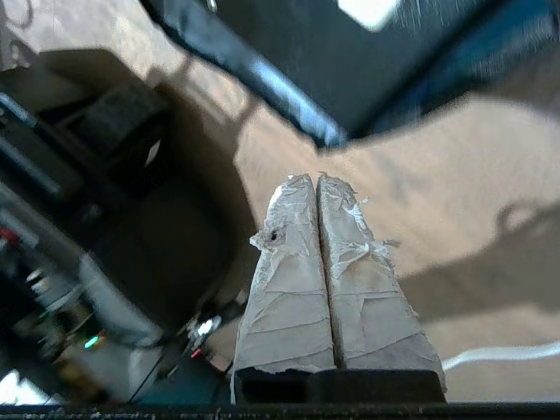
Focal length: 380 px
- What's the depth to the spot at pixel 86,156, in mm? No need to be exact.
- 435 millimetres
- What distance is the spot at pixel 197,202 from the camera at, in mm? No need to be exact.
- 576 millimetres
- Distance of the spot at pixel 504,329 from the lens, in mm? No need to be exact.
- 487 millimetres
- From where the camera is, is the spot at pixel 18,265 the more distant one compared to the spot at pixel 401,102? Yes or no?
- yes
